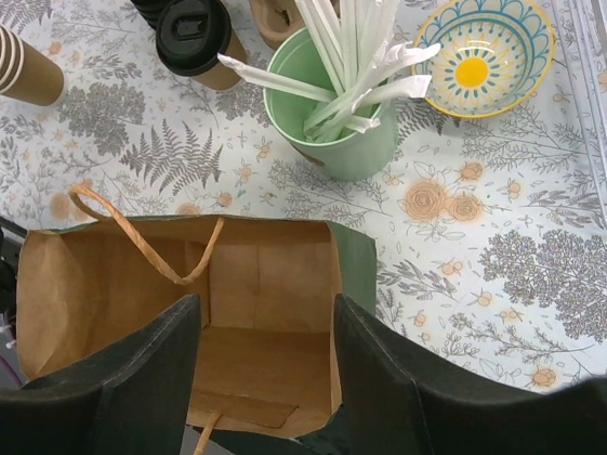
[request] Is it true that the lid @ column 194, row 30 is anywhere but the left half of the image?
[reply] no
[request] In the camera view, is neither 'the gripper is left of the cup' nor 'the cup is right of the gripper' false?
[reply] yes
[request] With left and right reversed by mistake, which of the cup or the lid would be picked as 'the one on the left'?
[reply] the cup
